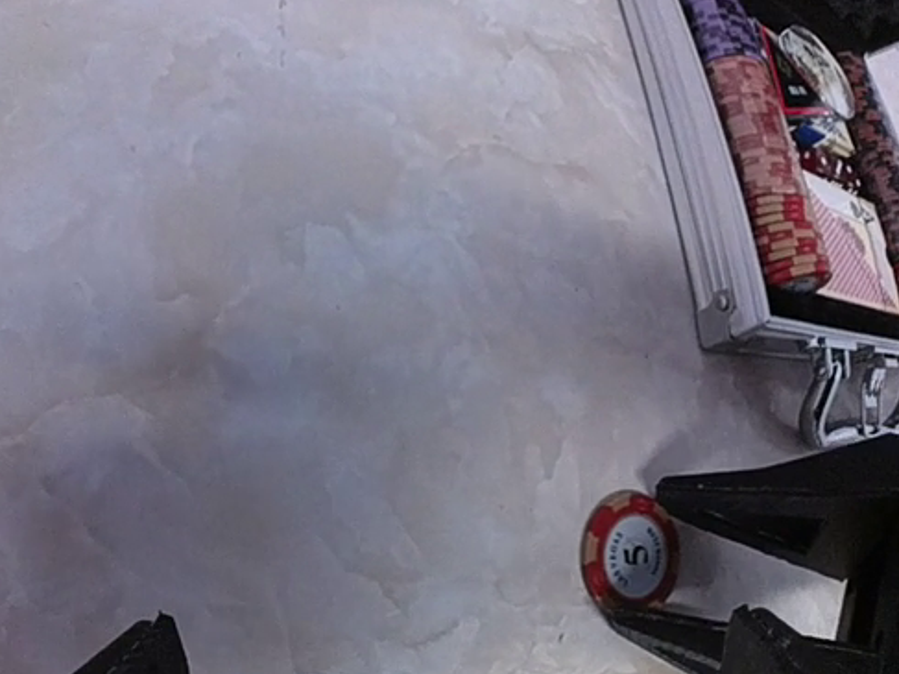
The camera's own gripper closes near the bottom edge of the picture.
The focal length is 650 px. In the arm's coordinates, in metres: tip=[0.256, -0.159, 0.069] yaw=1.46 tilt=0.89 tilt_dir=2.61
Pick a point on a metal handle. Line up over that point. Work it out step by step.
Metal handle: at (833, 362)
Going straight down, the gripper lands at: (333, 622)
Gap right in the image: about 0.190 m
Gap up in the image: about 0.079 m
Image right, in the arm's axes = (cos(yaw), sin(yaw)) = (cos(1.46), sin(1.46)) = (0.111, 0.994)
Image up, in the arm's axes = (-sin(yaw), cos(yaw)) = (-0.994, 0.111)
Move = gap right * image right + gap up * image up = 0.190 * (0.111, 0.994) + 0.079 * (-0.994, 0.111) = (-0.057, 0.198) m
New position = tip + move = (0.256, -0.159) + (-0.057, 0.198) = (0.199, 0.039) m
Distance to move = sqrt((-0.057)^2 + 0.198^2) = 0.206 m
Lined up before the move (within 0.02 m)? 0.206 >= 0.02, so no
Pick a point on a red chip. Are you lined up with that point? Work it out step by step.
Red chip: at (632, 540)
Going straight down, the gripper lands at: (333, 622)
Gap right in the image: about 0.093 m
Gap up in the image: about 0.018 m
Image right, in the arm's axes = (cos(yaw), sin(yaw)) = (cos(1.46), sin(1.46)) = (0.111, 0.994)
Image up, in the arm's axes = (-sin(yaw), cos(yaw)) = (-0.994, 0.111)
Move = gap right * image right + gap up * image up = 0.093 * (0.111, 0.994) + 0.018 * (-0.994, 0.111) = (-0.008, 0.094) m
New position = tip + move = (0.256, -0.159) + (-0.008, 0.094) = (0.248, -0.065) m
Distance to move = sqrt((-0.008)^2 + 0.094^2) = 0.094 m
Lined up (within 0.02 m)? 0.094 >= 0.02, so no
